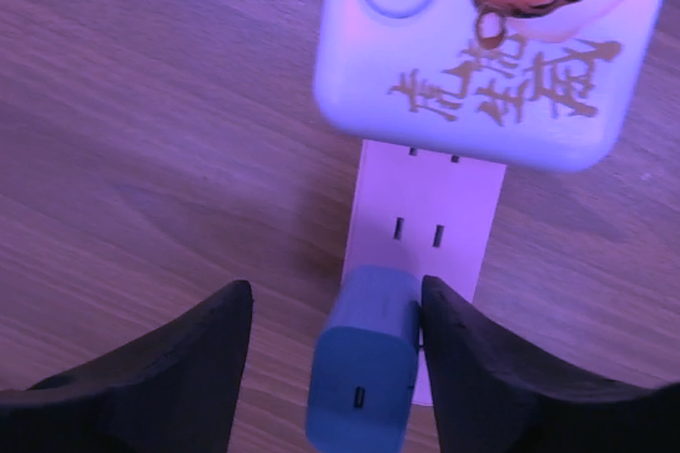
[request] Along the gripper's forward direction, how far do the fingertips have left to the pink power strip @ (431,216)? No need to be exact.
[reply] about 19 millimeters
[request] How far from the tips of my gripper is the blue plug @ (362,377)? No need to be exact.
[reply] about 32 millimeters
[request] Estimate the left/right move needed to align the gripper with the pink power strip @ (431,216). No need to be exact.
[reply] right: 30 millimeters
